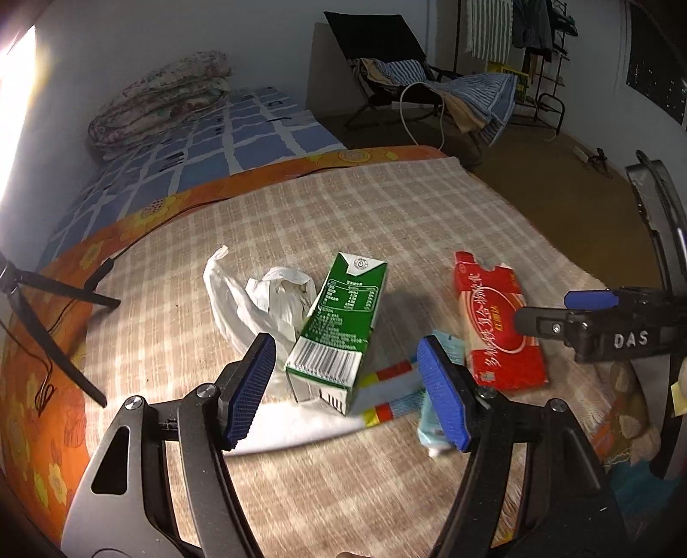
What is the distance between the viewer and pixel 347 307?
0.177 m

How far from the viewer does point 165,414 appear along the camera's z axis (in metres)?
0.064

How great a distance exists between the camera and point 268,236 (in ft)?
1.046

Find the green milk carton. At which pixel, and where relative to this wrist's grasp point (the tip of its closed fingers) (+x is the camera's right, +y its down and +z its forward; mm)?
(338, 327), offset (-3, 0, 34)

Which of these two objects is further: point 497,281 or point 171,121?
point 171,121

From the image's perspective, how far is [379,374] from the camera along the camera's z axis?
20.4 cm

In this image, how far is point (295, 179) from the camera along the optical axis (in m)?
0.382

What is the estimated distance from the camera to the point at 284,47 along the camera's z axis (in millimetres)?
1139

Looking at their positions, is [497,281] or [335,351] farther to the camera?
[497,281]

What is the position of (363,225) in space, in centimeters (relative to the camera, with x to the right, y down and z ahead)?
(2.5, -5.8, 33.0)

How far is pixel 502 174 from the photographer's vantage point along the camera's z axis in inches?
42.74

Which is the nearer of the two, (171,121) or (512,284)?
(512,284)

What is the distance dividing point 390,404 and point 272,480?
0.370 ft

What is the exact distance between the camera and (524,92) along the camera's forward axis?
1.358 metres

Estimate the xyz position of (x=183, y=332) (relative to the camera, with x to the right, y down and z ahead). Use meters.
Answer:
(-0.165, 0.063, 0.231)

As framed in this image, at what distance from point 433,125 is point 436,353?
5.794 feet

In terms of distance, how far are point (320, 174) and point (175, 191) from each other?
34.6cm

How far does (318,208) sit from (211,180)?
30.4 centimetres
